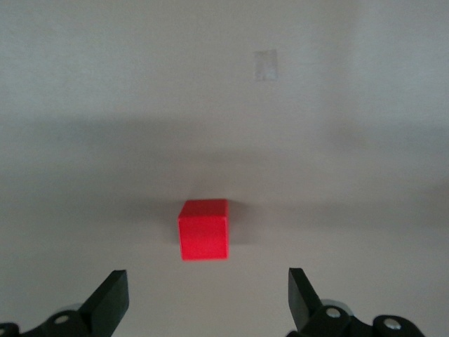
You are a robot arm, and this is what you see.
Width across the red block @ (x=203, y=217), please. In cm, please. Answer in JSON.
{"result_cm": 4.9}
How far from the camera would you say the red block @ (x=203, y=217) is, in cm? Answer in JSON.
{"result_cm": 27.0}
